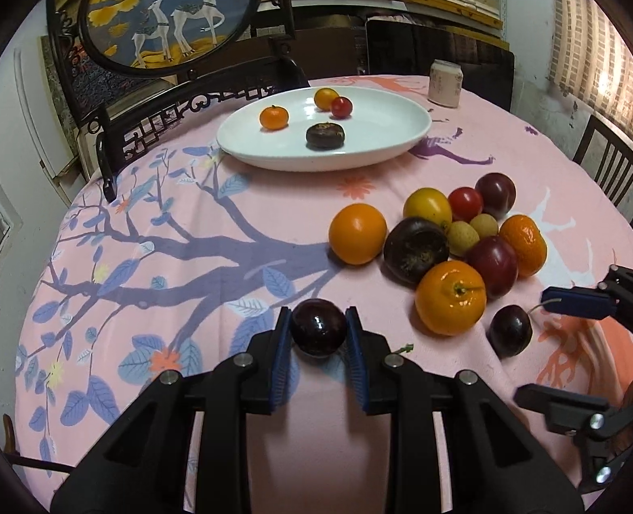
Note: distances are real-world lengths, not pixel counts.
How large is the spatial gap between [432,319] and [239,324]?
0.106 metres

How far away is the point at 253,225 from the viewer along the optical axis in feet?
0.621

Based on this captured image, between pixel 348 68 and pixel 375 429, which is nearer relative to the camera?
pixel 375 429

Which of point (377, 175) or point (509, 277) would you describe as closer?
point (509, 277)

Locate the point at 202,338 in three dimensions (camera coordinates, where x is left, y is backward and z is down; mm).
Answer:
(69, -133, 49)

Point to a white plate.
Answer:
(381,143)

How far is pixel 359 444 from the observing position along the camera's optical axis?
94 millimetres

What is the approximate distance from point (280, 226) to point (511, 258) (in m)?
0.163

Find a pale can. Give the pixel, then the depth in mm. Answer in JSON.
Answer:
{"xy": [445, 88], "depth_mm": 332}

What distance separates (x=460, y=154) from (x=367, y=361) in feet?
0.906

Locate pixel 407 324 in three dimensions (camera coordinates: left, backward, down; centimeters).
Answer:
(-5.2, -13.2, 3.9)

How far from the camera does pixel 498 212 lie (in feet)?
0.544

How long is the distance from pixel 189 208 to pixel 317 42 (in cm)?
107.2

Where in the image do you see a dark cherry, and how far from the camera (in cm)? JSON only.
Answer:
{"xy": [318, 326], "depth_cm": 10.8}

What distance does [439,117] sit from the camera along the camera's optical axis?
313 millimetres

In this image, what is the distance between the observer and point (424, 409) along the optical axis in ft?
0.185

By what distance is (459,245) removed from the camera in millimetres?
149

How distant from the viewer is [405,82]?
0.471m

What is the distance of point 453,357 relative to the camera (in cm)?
11.6

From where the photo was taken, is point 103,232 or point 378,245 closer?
point 378,245
